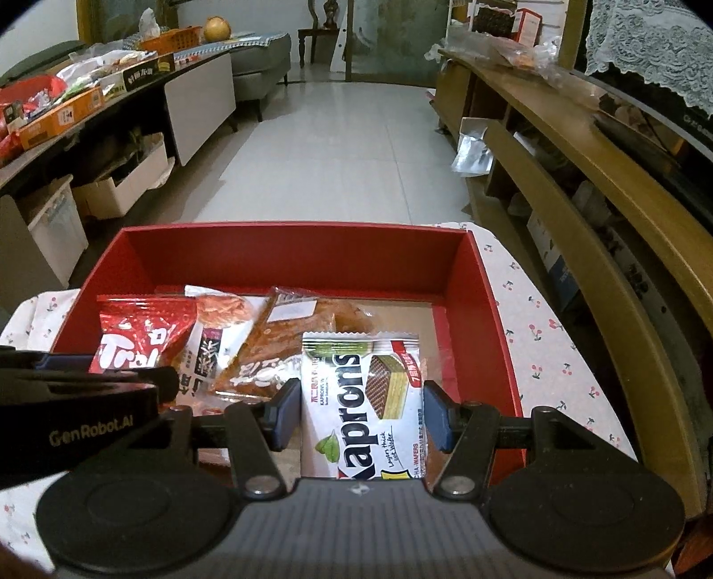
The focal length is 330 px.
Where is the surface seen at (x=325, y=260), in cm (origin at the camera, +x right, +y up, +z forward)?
(-2.3, 3.5, 24.7)

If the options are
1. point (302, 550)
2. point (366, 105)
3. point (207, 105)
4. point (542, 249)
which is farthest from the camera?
point (366, 105)

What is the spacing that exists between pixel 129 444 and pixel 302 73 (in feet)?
9.23

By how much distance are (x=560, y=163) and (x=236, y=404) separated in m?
0.52

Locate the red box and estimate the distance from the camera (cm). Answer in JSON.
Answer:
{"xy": [294, 263], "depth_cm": 24.9}

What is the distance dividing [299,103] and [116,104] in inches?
50.10

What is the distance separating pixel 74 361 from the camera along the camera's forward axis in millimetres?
131

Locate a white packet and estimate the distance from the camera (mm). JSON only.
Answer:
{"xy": [219, 339], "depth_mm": 209}

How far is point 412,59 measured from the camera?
1838mm

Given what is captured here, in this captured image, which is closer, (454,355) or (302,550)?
(302,550)

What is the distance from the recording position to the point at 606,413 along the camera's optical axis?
207 mm

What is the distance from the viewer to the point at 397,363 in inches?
5.52

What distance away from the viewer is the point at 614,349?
250 mm

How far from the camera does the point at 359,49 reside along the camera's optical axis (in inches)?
73.23

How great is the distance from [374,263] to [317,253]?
1.68 inches

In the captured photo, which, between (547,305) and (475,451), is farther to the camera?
(547,305)

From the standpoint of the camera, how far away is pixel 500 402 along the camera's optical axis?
0.515 feet

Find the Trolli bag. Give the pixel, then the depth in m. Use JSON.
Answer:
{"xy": [143, 334], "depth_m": 0.154}

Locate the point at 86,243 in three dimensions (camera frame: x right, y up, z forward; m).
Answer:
(-0.587, 0.139, 0.532)

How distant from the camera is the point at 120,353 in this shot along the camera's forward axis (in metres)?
0.15

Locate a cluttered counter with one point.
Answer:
(67,112)
